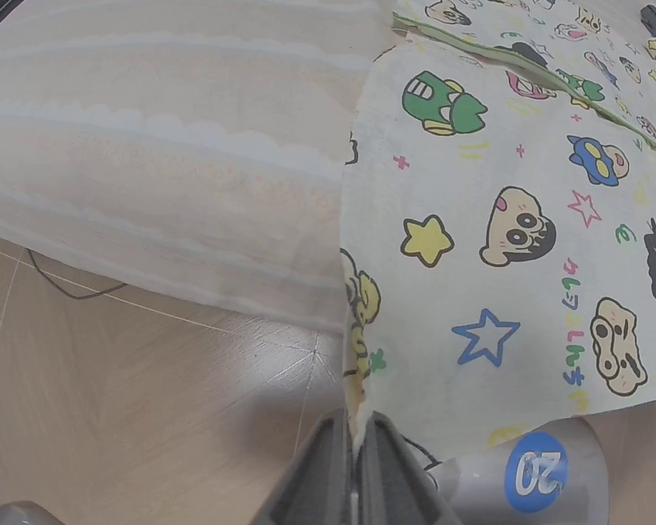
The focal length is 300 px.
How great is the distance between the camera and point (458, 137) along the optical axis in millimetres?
131

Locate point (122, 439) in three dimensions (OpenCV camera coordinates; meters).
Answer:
(-0.422, 0.354, 0.481)

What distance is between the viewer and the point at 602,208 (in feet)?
0.410

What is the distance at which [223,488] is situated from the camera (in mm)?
481

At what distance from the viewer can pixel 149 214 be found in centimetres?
16.9

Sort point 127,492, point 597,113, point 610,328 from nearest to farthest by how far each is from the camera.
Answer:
point 610,328 < point 597,113 < point 127,492

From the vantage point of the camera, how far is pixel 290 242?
16.4 cm

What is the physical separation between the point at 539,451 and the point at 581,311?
27.6 cm

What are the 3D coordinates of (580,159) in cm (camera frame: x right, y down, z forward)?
(15.1, -6.3, 13.6)

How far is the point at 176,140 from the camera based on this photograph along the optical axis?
15.4 centimetres

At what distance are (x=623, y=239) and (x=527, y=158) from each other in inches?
2.98

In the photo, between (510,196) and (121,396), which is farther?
(121,396)

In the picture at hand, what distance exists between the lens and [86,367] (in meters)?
0.513

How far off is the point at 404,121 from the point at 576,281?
11.2 centimetres

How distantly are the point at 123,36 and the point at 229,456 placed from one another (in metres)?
0.633

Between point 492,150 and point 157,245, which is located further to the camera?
point 157,245

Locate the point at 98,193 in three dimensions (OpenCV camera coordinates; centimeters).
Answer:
(-15.3, -4.6, 16.8)

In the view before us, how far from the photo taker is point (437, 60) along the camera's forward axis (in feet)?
0.485

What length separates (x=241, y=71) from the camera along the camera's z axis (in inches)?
6.38

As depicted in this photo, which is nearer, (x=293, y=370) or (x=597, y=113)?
(x=597, y=113)

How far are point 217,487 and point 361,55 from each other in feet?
2.298

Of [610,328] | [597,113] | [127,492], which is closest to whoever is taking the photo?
[610,328]

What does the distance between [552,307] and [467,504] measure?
270mm
